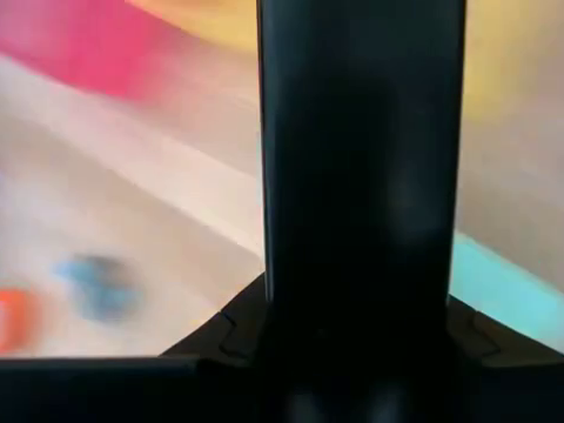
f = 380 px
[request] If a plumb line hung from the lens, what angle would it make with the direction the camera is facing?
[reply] 31 degrees.
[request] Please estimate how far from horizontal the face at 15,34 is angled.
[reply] 81 degrees.
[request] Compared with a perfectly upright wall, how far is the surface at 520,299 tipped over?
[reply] 90 degrees.
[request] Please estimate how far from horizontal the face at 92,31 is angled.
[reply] 0 degrees.
